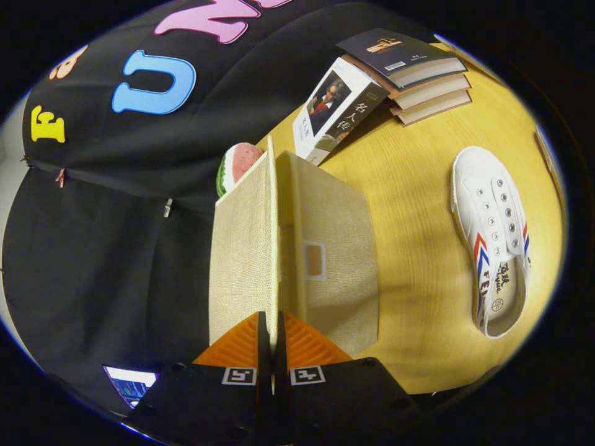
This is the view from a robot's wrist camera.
(1) Need the farther of the spot at (313,105) and the storage box at (332,259) from the camera.
Solution: spot at (313,105)
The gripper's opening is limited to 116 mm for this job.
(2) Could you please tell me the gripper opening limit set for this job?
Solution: 116 mm
(3) what's the real distance the wooden table at (416,248) to the storage box at (332,259)
(in centimeters)
Solution: 14
(4) Relative to the camera, is the spot at (257,100) farther off than the spot at (313,204)?
Solution: Yes.
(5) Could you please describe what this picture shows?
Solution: A gripper with orange fingers reaches toward a beige fabric box on a wooden table, with books, a shoe and a watermelon-patterned object around it and colourful letters on a dark cloth behind.
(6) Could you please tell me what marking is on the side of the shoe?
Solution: It has red and blue chevron-like stripes on its side.
(7) Measure the spot at (177,250) to the spot at (257,100), straight line. (in centimeters)
Solution: 90
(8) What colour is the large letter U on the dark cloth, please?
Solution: Light blue
